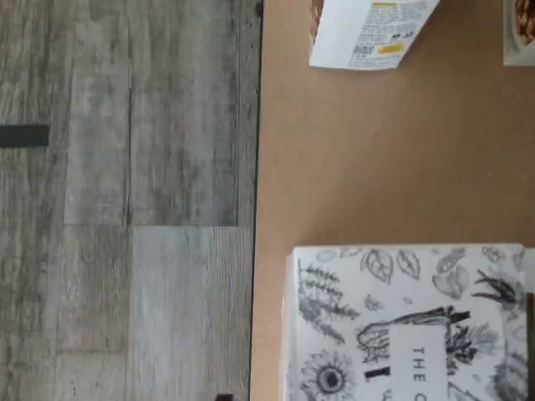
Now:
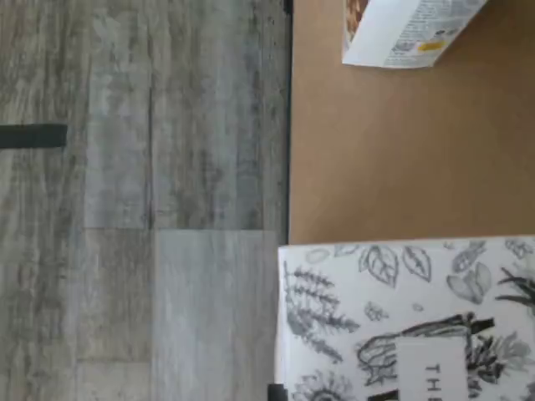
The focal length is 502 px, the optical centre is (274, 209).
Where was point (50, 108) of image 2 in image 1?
[34, 108]
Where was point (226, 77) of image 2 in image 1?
[203, 78]
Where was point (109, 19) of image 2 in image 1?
[92, 23]
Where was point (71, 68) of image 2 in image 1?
[54, 70]
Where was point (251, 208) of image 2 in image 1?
[226, 205]
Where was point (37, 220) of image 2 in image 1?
[19, 216]
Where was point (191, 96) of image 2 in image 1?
[169, 97]
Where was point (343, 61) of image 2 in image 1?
[310, 63]
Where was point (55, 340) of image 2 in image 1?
[36, 332]
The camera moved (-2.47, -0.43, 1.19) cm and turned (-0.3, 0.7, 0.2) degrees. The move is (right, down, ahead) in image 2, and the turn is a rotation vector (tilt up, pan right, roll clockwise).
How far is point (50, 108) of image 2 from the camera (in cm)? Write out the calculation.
Same point in image 1: (34, 108)
Lens distortion: small
Corrected for the turn = (34, 108) rotated by (0.3, -0.7, -0.2) degrees = (26, 106)
Shift in x = 26 - 50 = -24 px
Pixels from centre = 26 - 274 = -248 px
Depth = (focal length × move right - pixels from centre × move ahead) / shift = (502 × (-2.47) - (-248) × 1.19) / (-24) = (-1239.94 - (-295.12)) / (-24) = -944.82 / (-24) = 39.4 cm
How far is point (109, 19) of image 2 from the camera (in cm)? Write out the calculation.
Same point in image 1: (92, 23)
Lens distortion: small
Corrected for the turn = (92, 23) rotated by (0.3, -0.7, -0.2) degrees = (84, 20)
Shift in x = 84 - 109 = -25 px
Pixels from centre = 84 - 274 = -190 px
Depth = (focal length × move right - pixels from centre × move ahead) / shift = (502 × (-2.47) - (-190) × 1.19) / (-25) = (-1239.94 - (-226.1)) / (-25) = -1013.84 / (-25) = 40.6 cm
